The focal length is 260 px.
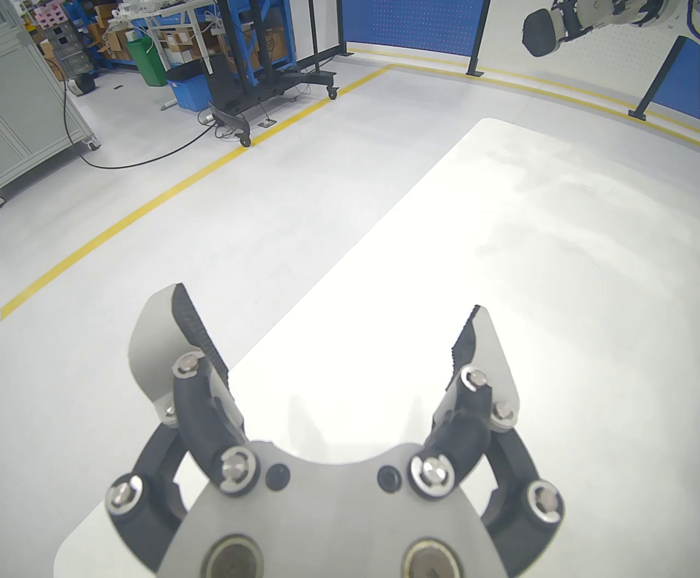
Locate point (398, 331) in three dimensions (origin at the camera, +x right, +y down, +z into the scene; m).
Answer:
(0.074, 0.044, 0.303)

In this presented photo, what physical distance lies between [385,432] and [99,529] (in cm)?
26.7

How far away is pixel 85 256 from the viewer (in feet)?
4.364

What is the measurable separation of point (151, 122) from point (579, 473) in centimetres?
329.1

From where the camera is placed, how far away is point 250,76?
2237 mm

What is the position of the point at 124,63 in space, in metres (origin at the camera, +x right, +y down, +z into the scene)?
(-2.977, -3.252, 3.349)

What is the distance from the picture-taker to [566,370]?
273 mm

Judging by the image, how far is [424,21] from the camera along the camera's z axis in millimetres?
2333

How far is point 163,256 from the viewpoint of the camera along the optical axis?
1.281m

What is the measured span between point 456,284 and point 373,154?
161.3 centimetres

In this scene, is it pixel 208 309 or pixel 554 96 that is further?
pixel 554 96

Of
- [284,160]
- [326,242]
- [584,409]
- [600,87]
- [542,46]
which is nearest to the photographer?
[584,409]

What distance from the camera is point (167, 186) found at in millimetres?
1639

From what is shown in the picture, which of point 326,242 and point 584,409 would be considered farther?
point 326,242

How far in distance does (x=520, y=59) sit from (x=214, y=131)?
2.735m

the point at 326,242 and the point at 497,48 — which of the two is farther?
the point at 497,48

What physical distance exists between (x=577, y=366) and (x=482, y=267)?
0.156 m

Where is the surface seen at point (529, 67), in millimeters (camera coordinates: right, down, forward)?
(1738, -2013, 2137)

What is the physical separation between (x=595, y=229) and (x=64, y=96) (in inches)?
128.67

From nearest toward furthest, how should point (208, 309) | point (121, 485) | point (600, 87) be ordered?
point (121, 485) → point (208, 309) → point (600, 87)

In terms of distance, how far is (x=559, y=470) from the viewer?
22.0 cm

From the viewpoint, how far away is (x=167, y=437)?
7.7 cm

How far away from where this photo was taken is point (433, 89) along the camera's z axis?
2.239 metres
